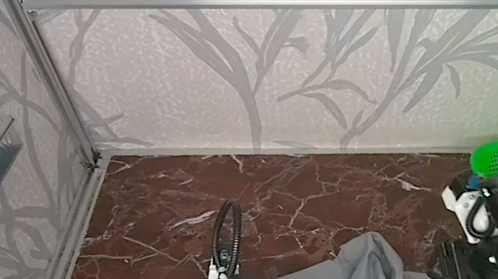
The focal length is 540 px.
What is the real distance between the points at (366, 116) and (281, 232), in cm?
33.8
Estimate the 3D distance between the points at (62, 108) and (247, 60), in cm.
40.8
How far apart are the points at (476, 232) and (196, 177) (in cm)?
72.7
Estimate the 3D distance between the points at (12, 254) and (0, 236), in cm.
5.2
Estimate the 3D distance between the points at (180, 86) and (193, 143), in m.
0.173
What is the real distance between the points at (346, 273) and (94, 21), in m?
0.680
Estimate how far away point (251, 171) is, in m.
1.220
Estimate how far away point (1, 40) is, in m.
0.960
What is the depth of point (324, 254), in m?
1.071
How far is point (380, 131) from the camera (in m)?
1.253
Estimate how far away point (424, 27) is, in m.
1.052
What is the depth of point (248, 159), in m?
1.247
